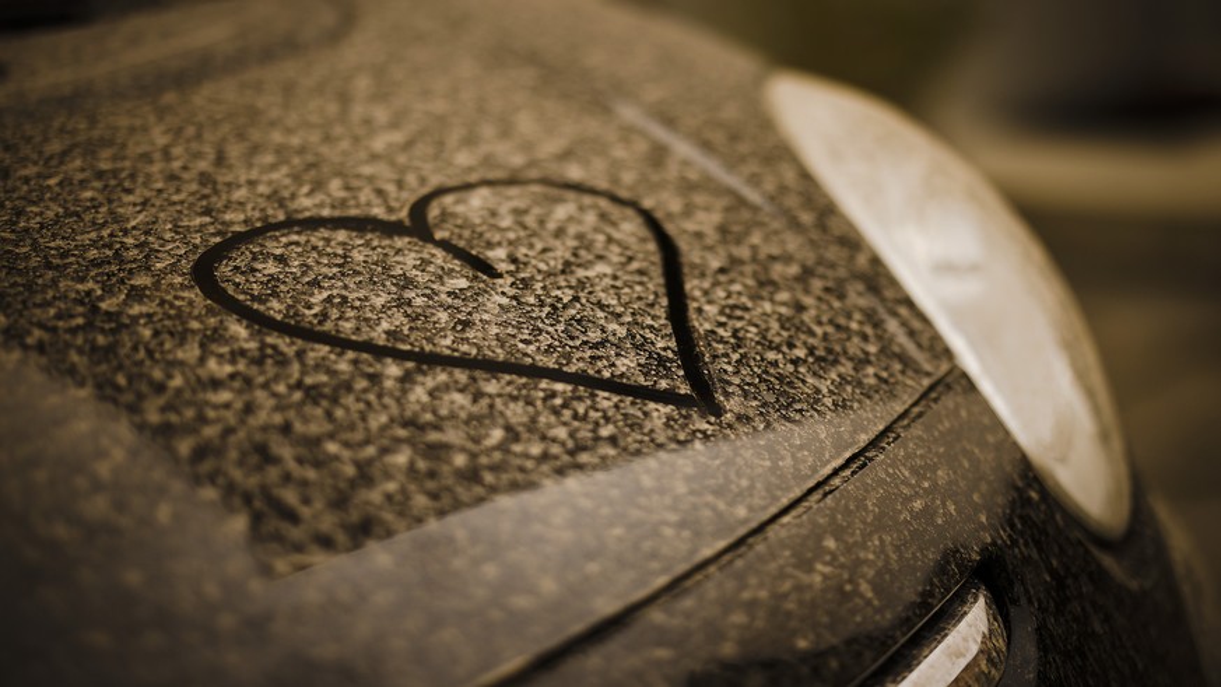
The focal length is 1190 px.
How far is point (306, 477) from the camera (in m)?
0.523
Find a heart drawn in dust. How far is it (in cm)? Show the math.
Pixel: (486, 272)
Edges: (200, 255), (691, 330)
Size in pixels = √((691 − 200)² + (330 − 255)²) = 497 px
Physical size ≈ 25.7 cm
Depth = focal length × physical size / size in pixels = 1190 × 25.7 / 497 = 61.5 cm
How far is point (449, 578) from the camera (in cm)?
51.0
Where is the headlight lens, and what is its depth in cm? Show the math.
Pixel: (972, 283)
Edges: (788, 73), (1127, 518)
Size in pixels = √((1127 − 788)² + (518 − 73)²) = 559 px
Physical size ≈ 36.9 cm
Depth = focal length × physical size / size in pixels = 1190 × 36.9 / 559 = 78.6 cm
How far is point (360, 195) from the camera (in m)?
0.676
